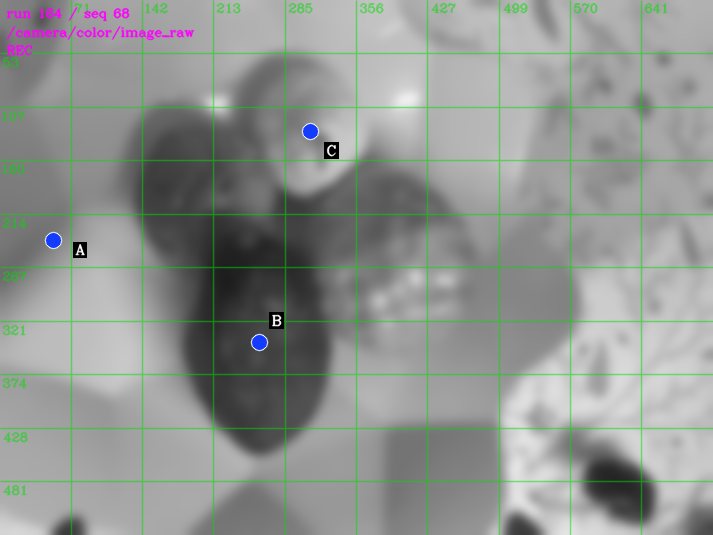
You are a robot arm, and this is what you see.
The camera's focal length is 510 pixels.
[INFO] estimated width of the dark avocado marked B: 5.6 centimeters
